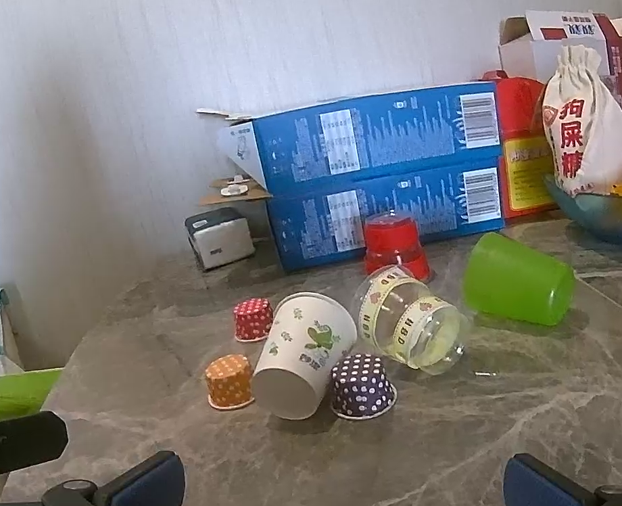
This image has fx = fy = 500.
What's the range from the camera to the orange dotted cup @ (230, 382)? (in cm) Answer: approximately 39.4 cm
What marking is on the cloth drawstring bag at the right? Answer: It has large red Chinese characters printed down its front.
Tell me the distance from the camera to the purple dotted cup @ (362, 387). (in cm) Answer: approximately 34.4 cm
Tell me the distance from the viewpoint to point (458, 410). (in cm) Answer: approximately 32.9 cm
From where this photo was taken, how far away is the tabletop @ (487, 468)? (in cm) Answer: approximately 26.9 cm
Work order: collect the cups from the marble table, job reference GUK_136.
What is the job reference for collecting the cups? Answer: The job reference is GUK_136.
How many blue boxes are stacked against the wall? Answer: Two
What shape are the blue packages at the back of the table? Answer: Rectangular boxes
